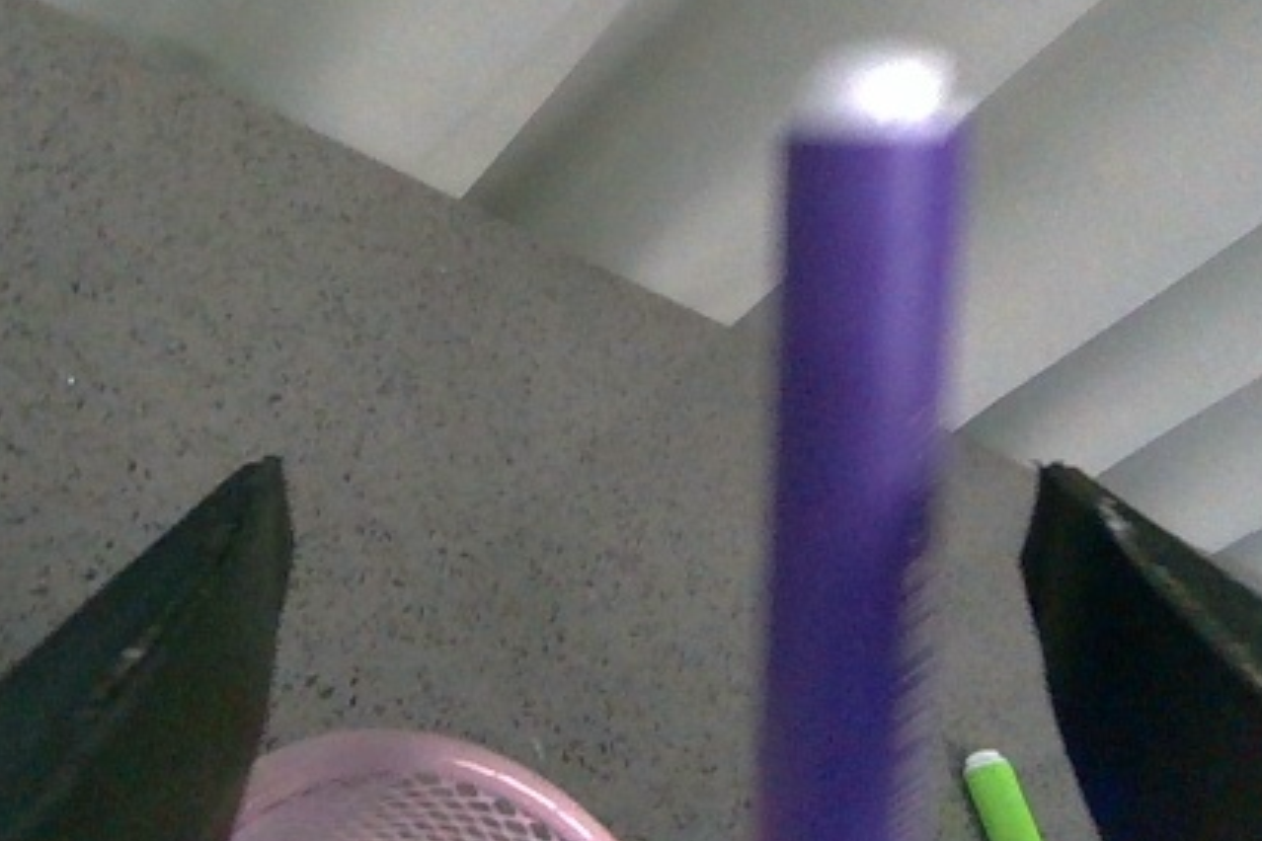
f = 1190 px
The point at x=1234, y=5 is 22 cm above the counter.
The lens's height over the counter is 21 cm.
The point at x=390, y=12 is 5 cm above the counter.
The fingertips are 16 cm off the counter.
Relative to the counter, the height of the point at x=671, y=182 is 4 cm.
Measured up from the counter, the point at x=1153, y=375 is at 8 cm.
